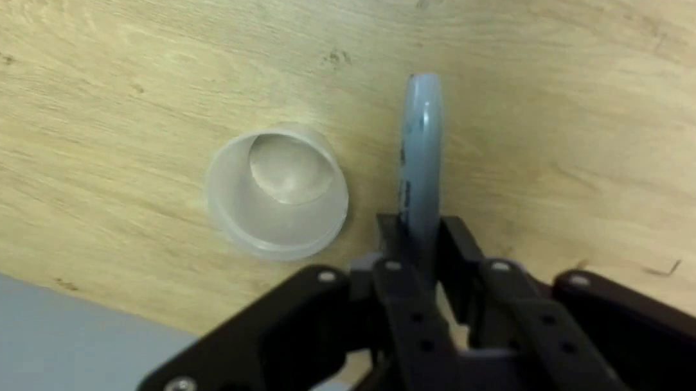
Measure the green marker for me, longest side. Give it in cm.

About 5.9cm

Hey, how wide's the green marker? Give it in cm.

About 1.3cm

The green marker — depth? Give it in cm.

About 15.4cm

